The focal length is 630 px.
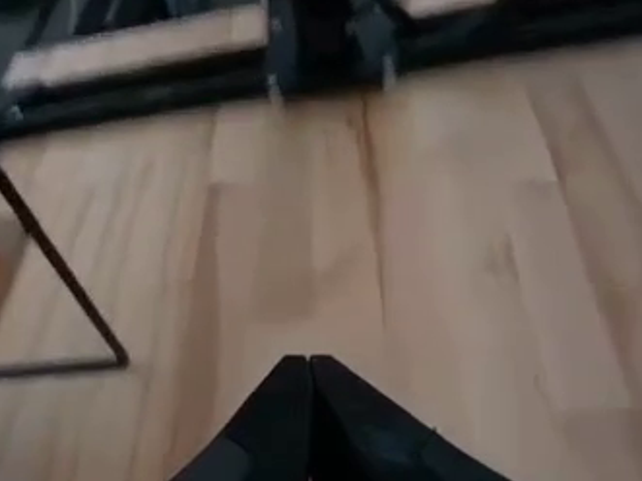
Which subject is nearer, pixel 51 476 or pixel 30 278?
pixel 51 476

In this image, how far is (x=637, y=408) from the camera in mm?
373

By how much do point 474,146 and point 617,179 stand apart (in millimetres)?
113

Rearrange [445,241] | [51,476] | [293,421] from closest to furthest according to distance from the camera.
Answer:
[293,421] → [51,476] → [445,241]

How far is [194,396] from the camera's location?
41.8 centimetres

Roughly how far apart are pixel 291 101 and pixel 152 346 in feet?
0.991

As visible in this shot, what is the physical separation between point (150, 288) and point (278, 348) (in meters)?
0.128

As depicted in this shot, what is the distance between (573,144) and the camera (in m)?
0.535

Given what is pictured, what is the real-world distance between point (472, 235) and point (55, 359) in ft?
1.079

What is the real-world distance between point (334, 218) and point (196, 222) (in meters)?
0.120

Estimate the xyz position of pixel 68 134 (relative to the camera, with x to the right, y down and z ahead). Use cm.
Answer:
(-27.5, -11.5, 66.9)

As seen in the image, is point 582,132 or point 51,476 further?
point 582,132

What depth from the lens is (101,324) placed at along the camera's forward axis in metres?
0.409

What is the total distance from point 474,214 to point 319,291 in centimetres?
13.5

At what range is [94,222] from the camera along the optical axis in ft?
1.842

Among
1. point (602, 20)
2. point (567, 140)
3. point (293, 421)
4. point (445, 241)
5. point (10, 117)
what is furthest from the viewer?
point (10, 117)

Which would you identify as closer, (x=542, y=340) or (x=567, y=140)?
(x=542, y=340)

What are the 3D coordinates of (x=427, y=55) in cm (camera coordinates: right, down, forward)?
(10.1, -17.8, 63.3)

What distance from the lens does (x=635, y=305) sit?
0.421 m

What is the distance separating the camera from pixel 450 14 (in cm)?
66.3

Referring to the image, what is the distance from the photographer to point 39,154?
2.150 ft

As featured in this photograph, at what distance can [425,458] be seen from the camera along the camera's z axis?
0.069 metres

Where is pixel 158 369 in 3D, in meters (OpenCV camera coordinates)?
(-0.117, 0.093, 0.438)
